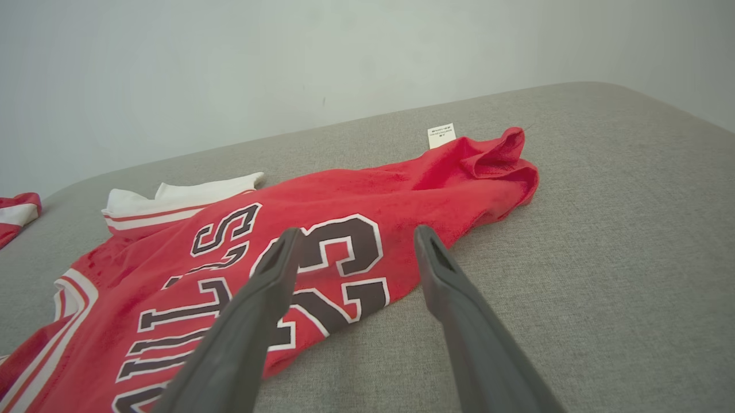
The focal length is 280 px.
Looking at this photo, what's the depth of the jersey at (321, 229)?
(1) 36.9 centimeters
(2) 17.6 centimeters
2

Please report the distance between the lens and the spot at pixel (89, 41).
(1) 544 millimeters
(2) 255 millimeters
1

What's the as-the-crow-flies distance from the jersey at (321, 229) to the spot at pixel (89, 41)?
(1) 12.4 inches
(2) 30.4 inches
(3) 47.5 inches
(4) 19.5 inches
2

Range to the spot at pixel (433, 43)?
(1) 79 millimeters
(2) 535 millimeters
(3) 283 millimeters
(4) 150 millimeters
2

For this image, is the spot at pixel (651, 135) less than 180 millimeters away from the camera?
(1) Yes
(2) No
2

